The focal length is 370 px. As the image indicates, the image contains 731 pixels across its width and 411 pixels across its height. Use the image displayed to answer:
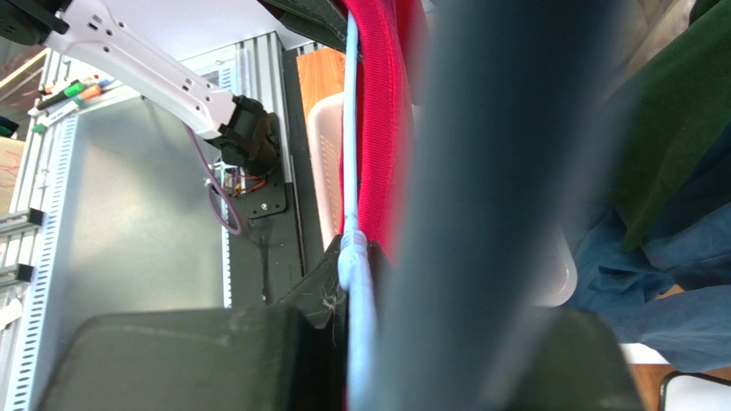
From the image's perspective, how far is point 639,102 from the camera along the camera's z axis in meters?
0.28

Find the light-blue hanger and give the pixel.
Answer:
(350, 129)

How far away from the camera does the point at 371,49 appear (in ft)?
0.40

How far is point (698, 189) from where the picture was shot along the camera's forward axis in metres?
0.31

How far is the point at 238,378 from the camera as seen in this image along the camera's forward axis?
0.03 m

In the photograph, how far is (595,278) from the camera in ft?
1.40

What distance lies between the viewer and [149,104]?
0.77m

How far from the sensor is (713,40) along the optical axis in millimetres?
218

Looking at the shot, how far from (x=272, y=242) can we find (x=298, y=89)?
30.3 centimetres

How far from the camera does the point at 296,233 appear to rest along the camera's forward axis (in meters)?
0.59

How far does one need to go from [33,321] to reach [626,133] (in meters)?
0.89

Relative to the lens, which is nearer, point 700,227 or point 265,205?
point 700,227

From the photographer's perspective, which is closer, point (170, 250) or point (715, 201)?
point (715, 201)

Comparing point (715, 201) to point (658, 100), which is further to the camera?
point (715, 201)

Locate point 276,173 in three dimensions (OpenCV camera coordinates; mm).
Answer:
(-143, -52, 625)

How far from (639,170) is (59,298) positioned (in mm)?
856

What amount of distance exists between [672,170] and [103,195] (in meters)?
0.85

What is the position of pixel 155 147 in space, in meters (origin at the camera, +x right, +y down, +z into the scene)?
(-0.405, -0.112, 0.720)
